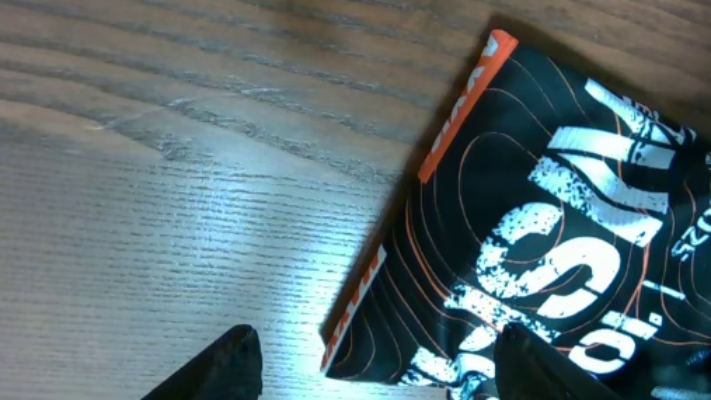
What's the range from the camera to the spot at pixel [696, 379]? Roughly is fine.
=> Estimated at 20 cm.
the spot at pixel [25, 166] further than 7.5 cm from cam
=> Yes.
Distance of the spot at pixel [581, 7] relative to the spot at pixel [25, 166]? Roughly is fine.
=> I get 22 cm.
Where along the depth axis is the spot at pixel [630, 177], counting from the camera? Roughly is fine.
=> 18 cm from the camera.
